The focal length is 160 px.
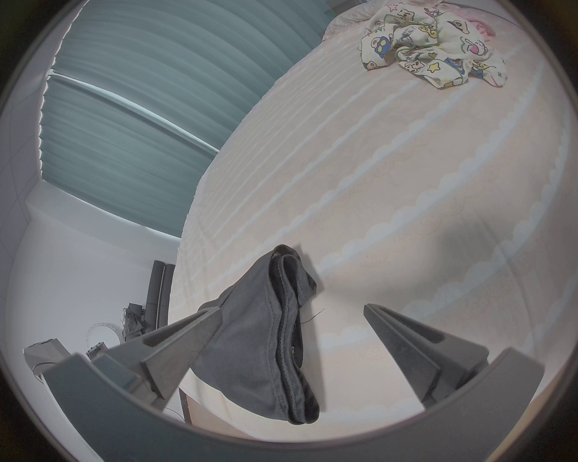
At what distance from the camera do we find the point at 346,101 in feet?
0.76

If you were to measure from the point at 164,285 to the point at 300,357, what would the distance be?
2290 mm

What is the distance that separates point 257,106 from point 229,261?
1006 mm

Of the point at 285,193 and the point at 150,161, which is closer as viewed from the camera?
the point at 285,193

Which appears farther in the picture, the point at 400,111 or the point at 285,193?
the point at 285,193

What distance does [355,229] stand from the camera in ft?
0.51

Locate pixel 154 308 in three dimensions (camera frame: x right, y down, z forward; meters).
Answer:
(-1.644, 0.946, 1.413)

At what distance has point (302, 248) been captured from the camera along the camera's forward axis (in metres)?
0.20

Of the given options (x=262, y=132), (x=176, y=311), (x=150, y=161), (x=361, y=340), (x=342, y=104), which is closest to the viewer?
(x=361, y=340)

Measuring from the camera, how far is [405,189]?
0.13 m

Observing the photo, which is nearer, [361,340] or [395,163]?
[361,340]

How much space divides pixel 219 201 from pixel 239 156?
199 mm

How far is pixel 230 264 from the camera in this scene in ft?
1.03

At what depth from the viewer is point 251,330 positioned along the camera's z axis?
0.18 m

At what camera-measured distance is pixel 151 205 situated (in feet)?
5.27

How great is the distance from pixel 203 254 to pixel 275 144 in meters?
0.39

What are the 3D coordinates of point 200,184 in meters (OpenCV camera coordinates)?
(-0.738, -0.387, 1.165)

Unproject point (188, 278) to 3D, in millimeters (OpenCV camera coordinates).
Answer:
(-385, 180, 521)

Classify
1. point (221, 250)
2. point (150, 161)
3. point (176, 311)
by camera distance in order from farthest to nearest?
point (150, 161) > point (176, 311) > point (221, 250)

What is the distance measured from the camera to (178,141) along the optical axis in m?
1.18

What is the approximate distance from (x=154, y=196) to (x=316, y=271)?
2210mm

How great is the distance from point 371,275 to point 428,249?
0.177ft

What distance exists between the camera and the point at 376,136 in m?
0.17
